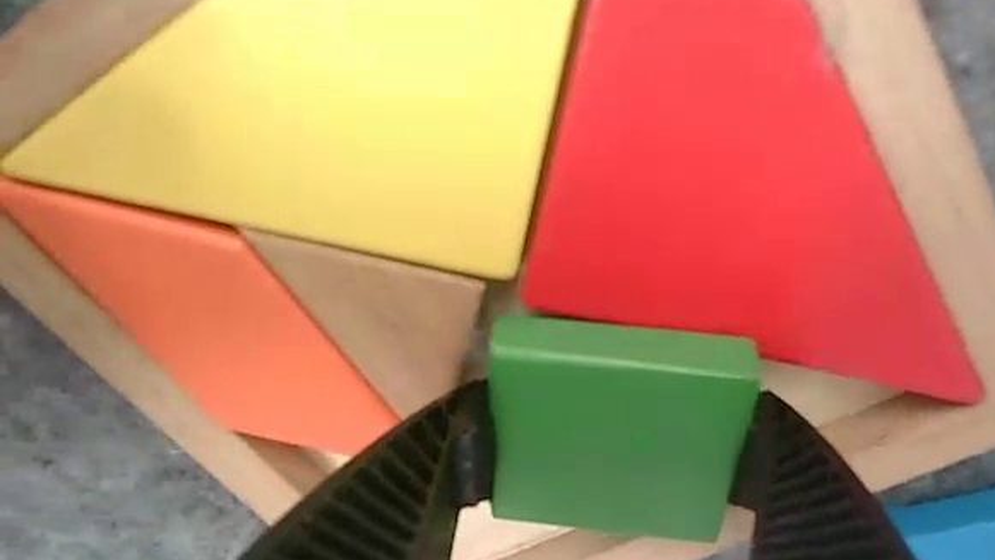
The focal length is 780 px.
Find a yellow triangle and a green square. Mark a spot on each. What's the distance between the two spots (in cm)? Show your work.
Yellow triangle: pixel (362, 84), depth ≈ 9.8 cm
Green square: pixel (620, 427), depth ≈ 10.9 cm
Difference across the image ≈ 5.6 cm
Depth difference = 10.9 − 9.8 = 1.1 cm
Distance = √(difference across the image² + depth difference²) = √(5.6² + 1.1²) = 5.7 cm
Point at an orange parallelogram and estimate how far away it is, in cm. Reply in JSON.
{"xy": [173, 309], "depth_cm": 11.7}
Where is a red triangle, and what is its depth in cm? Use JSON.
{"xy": [720, 170], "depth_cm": 9.9}
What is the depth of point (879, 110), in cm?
9.6
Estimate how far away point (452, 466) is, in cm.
10.7
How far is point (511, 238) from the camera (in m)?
0.106
